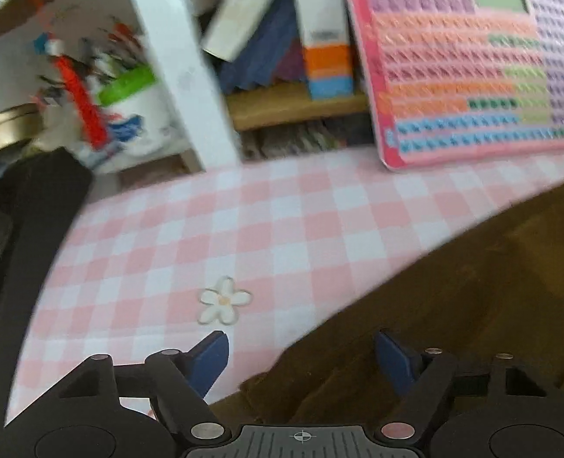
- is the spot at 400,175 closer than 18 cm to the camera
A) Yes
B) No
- B
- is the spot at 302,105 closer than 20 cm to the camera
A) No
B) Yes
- A
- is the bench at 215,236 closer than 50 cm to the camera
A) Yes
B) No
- A
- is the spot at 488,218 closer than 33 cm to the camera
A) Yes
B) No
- A
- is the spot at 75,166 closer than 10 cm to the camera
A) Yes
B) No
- B
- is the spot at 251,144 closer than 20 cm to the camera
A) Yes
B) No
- B
